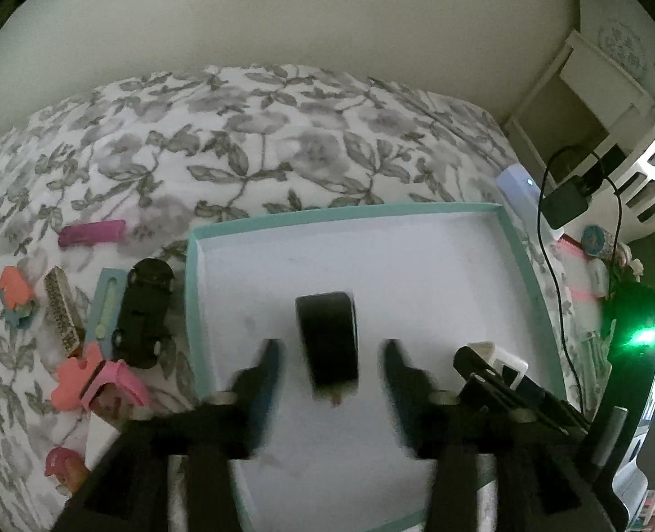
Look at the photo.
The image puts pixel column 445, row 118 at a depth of thirty-four centimetres.
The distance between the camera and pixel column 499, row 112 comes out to forty-three centimetres.
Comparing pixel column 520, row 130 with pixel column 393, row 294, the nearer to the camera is pixel column 393, row 294.
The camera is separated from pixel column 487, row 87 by thirty-eight centimetres.
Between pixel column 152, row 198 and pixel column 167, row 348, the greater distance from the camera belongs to pixel column 152, row 198.
